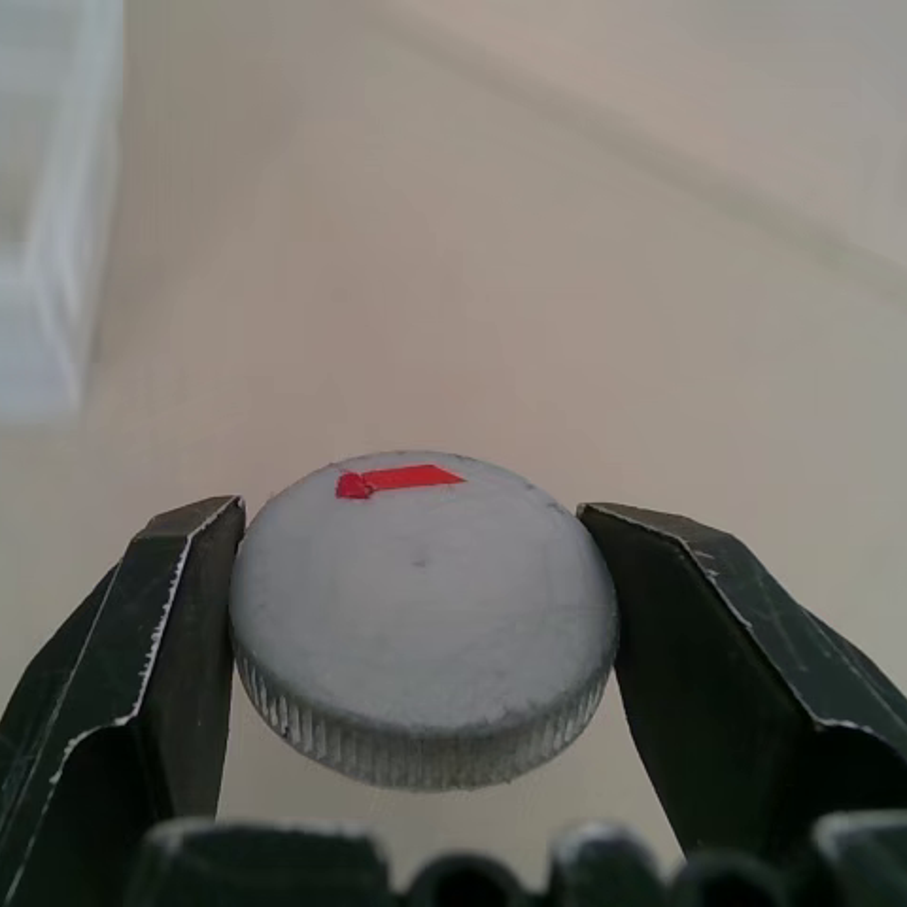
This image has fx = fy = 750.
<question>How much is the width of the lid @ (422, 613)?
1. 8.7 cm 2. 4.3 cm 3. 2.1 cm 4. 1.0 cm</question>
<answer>2</answer>
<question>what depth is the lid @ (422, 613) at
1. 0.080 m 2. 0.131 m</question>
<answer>1</answer>
